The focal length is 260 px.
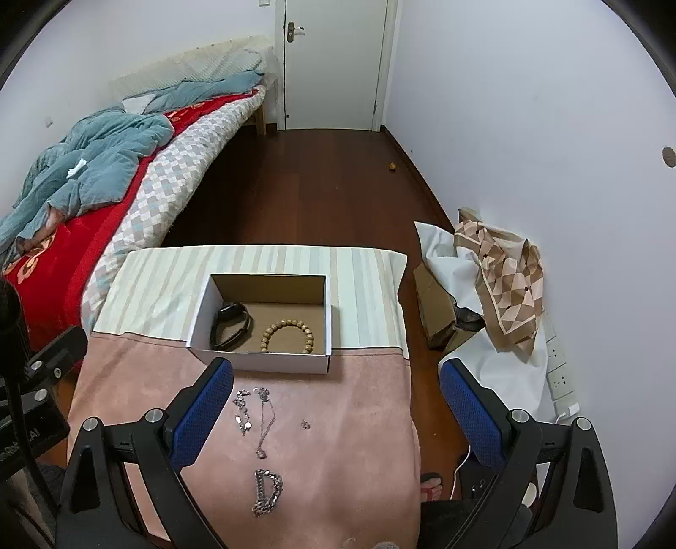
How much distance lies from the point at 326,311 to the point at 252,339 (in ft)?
0.425

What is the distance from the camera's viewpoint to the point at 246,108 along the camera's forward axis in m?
1.179

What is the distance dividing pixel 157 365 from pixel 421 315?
769 mm

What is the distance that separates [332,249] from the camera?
493 mm

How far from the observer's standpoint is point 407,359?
0.406 m

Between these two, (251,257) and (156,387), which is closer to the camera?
(156,387)

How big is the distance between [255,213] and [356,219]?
0.516m

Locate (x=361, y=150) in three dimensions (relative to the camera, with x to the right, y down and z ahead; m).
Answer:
(0.193, -1.051, 1.800)

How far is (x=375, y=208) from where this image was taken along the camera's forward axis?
133.4 cm

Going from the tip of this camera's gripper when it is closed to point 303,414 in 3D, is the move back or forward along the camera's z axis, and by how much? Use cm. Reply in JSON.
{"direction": "forward", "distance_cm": 18.3}

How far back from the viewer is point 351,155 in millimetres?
1722

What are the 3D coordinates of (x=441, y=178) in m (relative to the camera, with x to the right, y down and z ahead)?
(0.558, -0.575, 1.216)

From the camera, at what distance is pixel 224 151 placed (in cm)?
171.6

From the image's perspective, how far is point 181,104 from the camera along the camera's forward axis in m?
1.236

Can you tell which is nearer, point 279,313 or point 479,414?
point 479,414

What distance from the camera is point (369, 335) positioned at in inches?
15.32

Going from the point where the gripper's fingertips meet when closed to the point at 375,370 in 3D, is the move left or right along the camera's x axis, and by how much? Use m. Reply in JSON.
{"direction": "right", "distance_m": 0.055}

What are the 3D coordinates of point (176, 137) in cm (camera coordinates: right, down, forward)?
(-66.8, -62.7, 80.2)

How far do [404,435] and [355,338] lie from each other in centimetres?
16.2

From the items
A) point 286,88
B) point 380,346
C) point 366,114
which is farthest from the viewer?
point 366,114

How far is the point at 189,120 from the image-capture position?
910 mm

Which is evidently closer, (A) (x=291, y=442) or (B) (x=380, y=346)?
(A) (x=291, y=442)

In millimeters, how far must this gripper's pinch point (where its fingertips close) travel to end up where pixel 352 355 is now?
248

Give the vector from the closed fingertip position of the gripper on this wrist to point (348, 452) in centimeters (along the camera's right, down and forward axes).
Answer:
(1.5, 17.4, 15.5)

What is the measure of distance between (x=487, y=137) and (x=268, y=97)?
6.023 feet

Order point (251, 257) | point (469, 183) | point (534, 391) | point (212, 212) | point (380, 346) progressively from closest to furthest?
point (380, 346)
point (251, 257)
point (534, 391)
point (469, 183)
point (212, 212)

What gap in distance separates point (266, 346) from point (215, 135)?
39.25 inches
